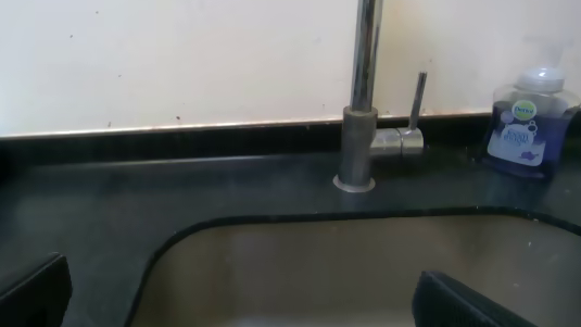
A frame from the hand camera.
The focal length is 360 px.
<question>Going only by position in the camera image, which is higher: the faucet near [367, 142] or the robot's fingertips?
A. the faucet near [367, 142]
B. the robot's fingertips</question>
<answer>A.</answer>
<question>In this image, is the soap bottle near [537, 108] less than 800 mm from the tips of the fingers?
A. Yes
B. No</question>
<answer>A.</answer>
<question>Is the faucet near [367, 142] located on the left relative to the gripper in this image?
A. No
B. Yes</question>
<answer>A.</answer>
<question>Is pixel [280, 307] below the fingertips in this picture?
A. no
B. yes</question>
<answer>B.</answer>
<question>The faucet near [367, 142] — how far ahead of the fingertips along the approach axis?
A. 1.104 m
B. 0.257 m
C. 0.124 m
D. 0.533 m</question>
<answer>B.</answer>
